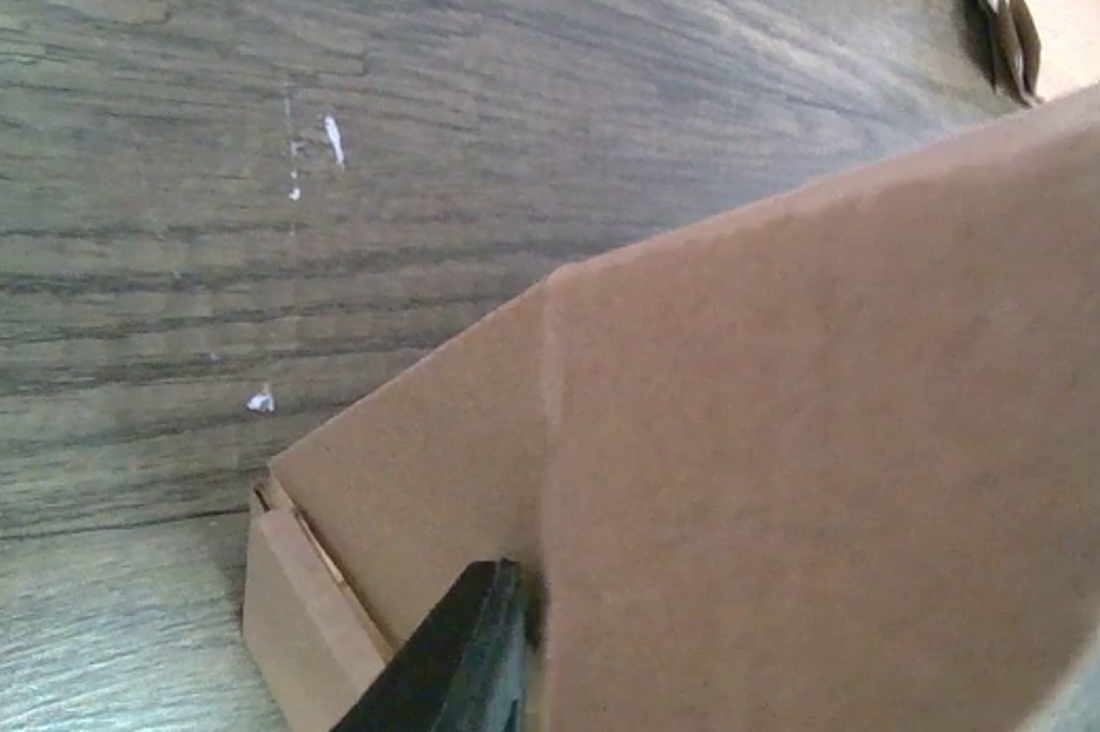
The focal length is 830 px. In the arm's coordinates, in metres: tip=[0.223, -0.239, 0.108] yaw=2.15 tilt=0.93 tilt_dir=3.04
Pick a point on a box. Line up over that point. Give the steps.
Box: at (835, 458)
Where the gripper would land: (592, 607)
Offset right in the image: about 0.000 m
Offset up in the image: about 0.015 m
Image right, in the arm's axes = (cos(yaw), sin(yaw)) = (cos(2.15), sin(2.15)) = (-0.547, 0.837)
Image up, in the arm's axes = (-sin(yaw), cos(yaw)) = (-0.837, -0.547)
Move = offset right * image right + offset up * image up = 0.000 * (-0.547, 0.837) + 0.015 * (-0.837, -0.547) = (-0.013, -0.008) m
New position = tip + move = (0.223, -0.239) + (-0.013, -0.008) = (0.210, -0.247) m
Distance to move = sqrt((-0.013)^2 + (-0.008)^2) = 0.015 m
Lined up already (within 0.02 m)? 0.015 < 0.02, so yes
